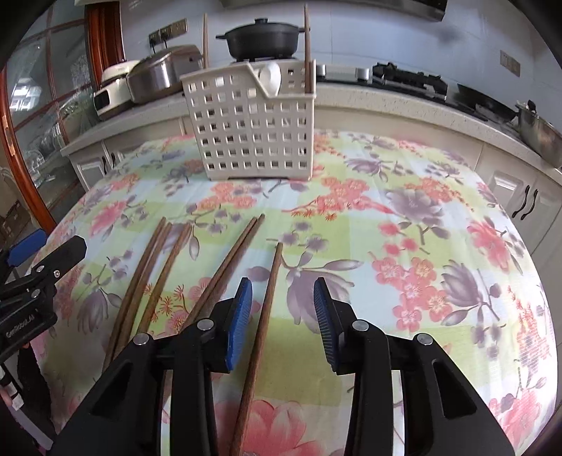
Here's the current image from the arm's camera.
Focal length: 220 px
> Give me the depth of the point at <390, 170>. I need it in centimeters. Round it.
about 28 centimeters
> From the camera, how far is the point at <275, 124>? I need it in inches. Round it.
about 8 inches
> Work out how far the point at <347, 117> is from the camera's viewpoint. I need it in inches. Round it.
about 14 inches
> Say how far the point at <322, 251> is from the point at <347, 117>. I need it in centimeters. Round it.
about 32 centimeters
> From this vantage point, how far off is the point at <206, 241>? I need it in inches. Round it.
about 8 inches
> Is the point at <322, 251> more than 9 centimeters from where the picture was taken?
yes
